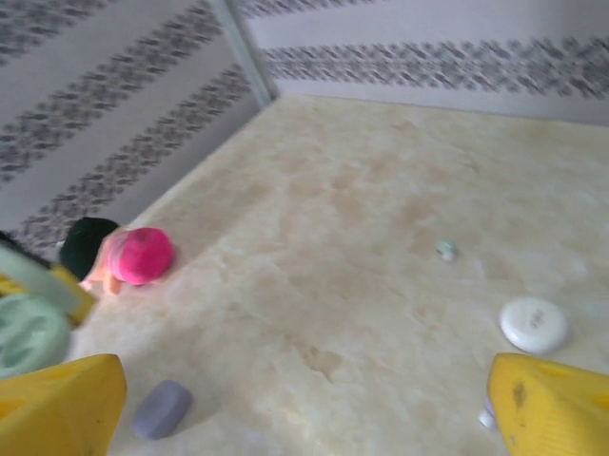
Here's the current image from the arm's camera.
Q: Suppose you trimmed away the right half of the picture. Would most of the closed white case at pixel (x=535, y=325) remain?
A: No.
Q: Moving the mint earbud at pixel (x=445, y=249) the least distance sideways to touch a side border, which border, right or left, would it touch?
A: Right.
